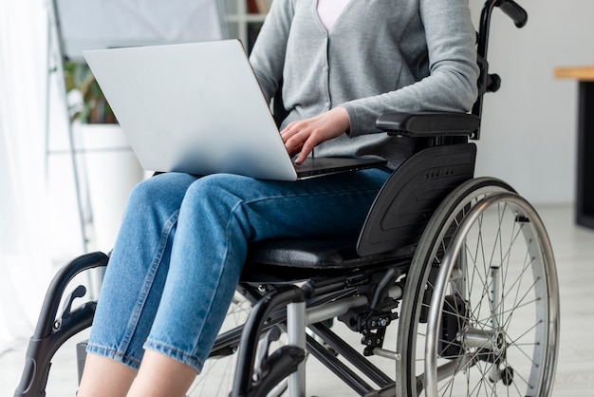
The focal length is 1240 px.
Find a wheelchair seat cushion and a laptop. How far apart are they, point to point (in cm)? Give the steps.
Wheelchair seat cushion: pixel (315, 253), depth ~ 201.4 cm
Laptop: pixel (200, 111), depth ~ 204.4 cm
Difference in the image plane ~ 29.9 cm
Depth difference = 204.4 - 201.4 = 3.0 cm
Total distance = sqrt(difference in the image plane**2 + depth difference**2) = sqrt(29.9**2 + 3.0**2) = 30.1 cm
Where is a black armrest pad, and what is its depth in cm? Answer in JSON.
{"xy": [428, 123], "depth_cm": 208.7}
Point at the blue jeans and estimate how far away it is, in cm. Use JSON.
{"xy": [207, 252], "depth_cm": 196.4}
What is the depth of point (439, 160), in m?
2.159
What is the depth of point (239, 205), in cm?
202.2
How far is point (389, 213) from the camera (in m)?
2.073
